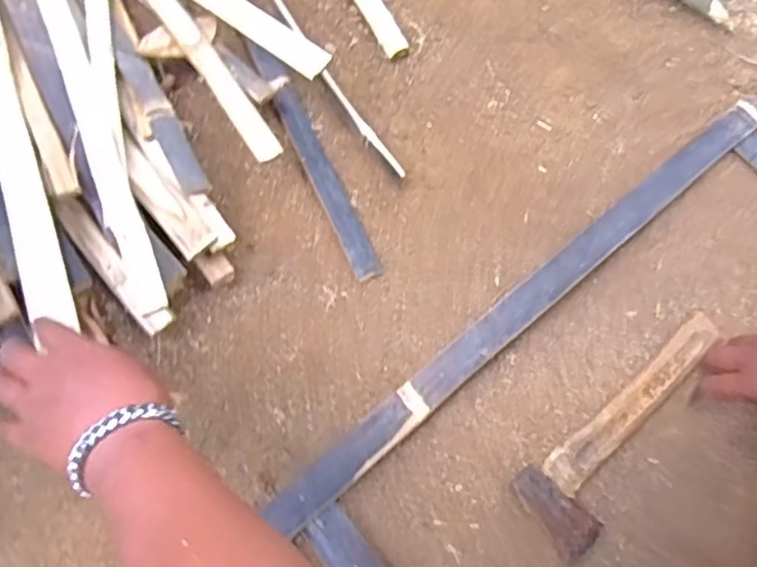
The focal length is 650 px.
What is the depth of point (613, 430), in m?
0.61
